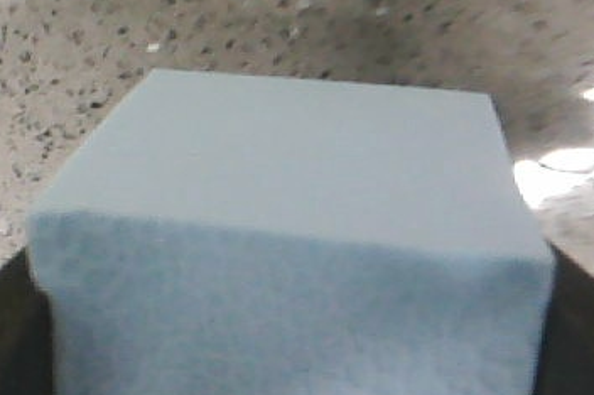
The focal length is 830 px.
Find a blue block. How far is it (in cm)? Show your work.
Position in the image: (294, 272)
Edge pixels: (51, 297), (547, 297)
Size in pixels = 547 − 51 = 496 px
Physical size ≈ 5.5 cm
Depth = focal length × physical size ÷ size in pixels = 830 × 5.5 ÷ 496 = 9.2 cm
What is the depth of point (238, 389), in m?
0.09
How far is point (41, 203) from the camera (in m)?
0.09
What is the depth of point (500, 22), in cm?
18.0
